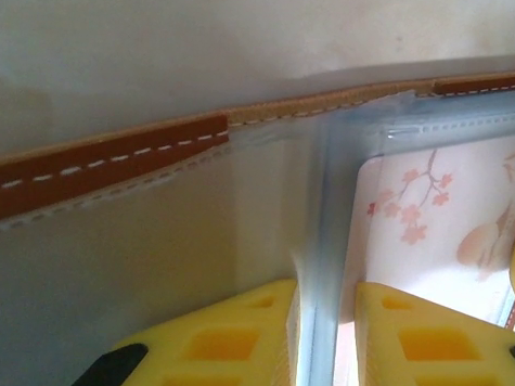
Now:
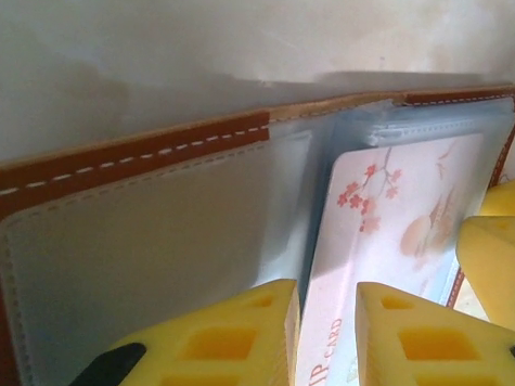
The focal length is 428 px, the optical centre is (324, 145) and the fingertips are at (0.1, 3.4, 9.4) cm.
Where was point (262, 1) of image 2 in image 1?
out of view
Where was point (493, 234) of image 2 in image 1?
out of view
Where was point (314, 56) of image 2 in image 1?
[299, 43]
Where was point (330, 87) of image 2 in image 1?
[322, 79]
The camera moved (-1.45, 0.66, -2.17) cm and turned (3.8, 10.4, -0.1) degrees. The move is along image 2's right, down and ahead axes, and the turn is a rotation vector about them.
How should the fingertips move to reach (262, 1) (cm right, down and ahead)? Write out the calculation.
Match in image 1: out of view, so can't triangulate
Estimated depth ~ 8.0 cm
Right of the camera = (x - centre x) * depth / focal length = (262 - 324) * 8.0 / 428 = -1.2 cm
Down from the camera = (y - centre y) * depth / focal length = (1 - 145) * 8.0 / 428 = -2.7 cm
From the fingertips = (right, down, depth) - fingertips = (-1.2, -2.7, 8.0) - (0.1, 3.4, 9.4) = (-1.3, -6.1, -1.4) cm
If I closed now, would that point be between the fingertips? no
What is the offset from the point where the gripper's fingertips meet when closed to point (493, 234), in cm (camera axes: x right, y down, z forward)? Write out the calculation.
Match in image 1: out of view, so can't triangulate
Estimated depth ~ 12.0 cm
Right of the camera = (x - centre x) * depth / focal length = (493 - 324) * 12.0 / 428 = 4.7 cm
Down from the camera = (y - centre y) * depth / focal length = (234 - 145) * 12.0 / 428 = 2.5 cm
From the fingertips = (right, down, depth) - fingertips = (4.7, 2.5, 12.0) - (0.1, 3.4, 9.4) = (4.6, -0.9, 2.6) cm
If I closed now, would that point be between the fingertips? no
